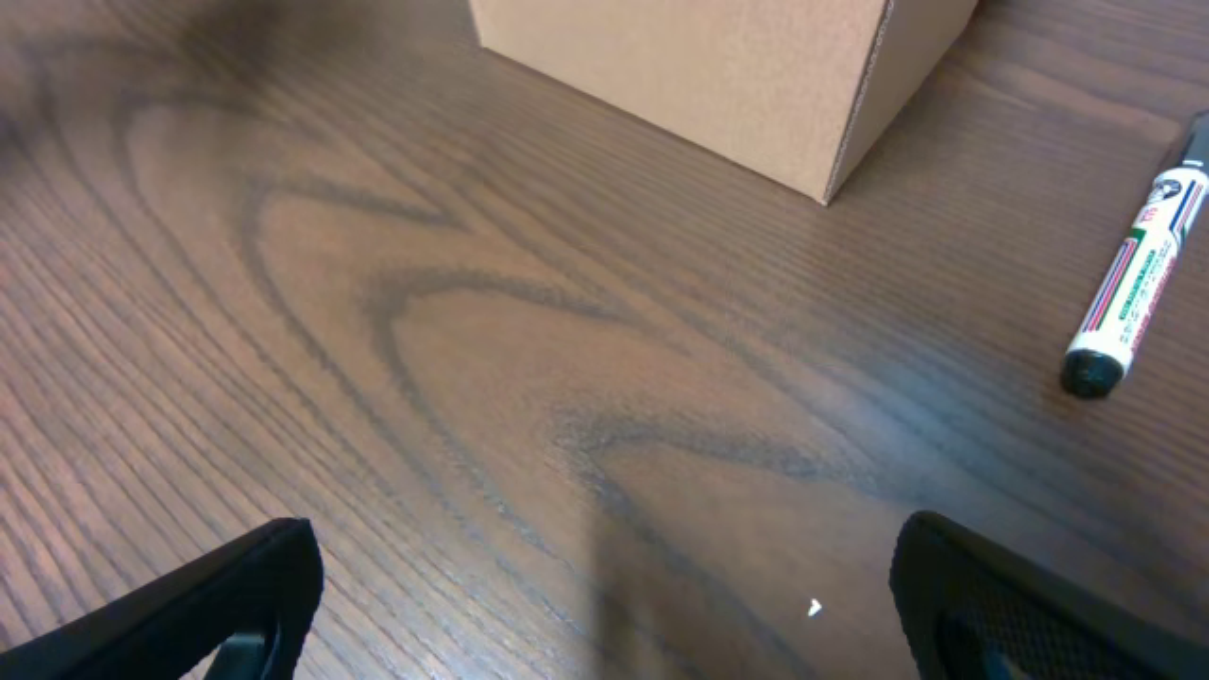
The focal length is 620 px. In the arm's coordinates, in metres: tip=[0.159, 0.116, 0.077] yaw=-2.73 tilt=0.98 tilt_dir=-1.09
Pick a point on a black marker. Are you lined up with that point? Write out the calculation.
Black marker: pixel (1134, 265)
Where the gripper would land if it went straight down: (630, 629)
Error right in the picture ~ 0.165 m
Error up in the picture ~ 0.103 m
Picture right, in the arm's axes = (cos(yaw), sin(yaw)) = (cos(-2.73), sin(-2.73)) = (-0.916, -0.400)
Picture up, in the arm's axes = (-sin(yaw), cos(yaw)) = (0.400, -0.916)
Move = error right * picture right + error up * picture up = 0.165 * (-0.916, -0.400) + 0.103 * (0.400, -0.916) = (-0.110, -0.160) m
New position = tip + move = (0.159, 0.116) + (-0.110, -0.160) = (0.049, -0.044) m
Length of the move = sqrt((-0.110)**2 + (-0.160)**2) = 0.194 m
Lined up (within 0.02 m)? 0.194 >= 0.02, so no
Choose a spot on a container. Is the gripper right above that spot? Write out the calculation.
Container: pixel (718, 76)
Where the gripper would land if it went straight down: (630, 629)
Error right in the picture ~ 0.038 m
Error up in the picture ~ 0.178 m
Picture right, in the arm's axes = (cos(yaw), sin(yaw)) = (cos(-2.73), sin(-2.73)) = (-0.916, -0.400)
Picture up, in the arm's axes = (-sin(yaw), cos(yaw)) = (0.400, -0.916)
Move = error right * picture right + error up * picture up = 0.038 * (-0.916, -0.400) + 0.178 * (0.400, -0.916) = (0.036, -0.178) m
New position = tip + move = (0.159, 0.116) + (0.036, -0.178) = (0.195, -0.062) m
Length of the move = sqrt(0.036**2 + (-0.178)**2) = 0.182 m
Lined up (within 0.02 m)? 0.182 >= 0.02, so no
